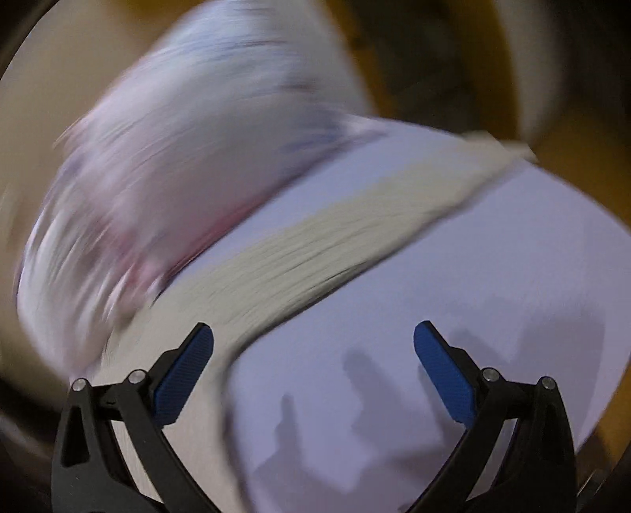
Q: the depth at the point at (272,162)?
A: 37.4 cm
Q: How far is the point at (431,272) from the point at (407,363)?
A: 8.2 cm
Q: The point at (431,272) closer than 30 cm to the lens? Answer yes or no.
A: yes
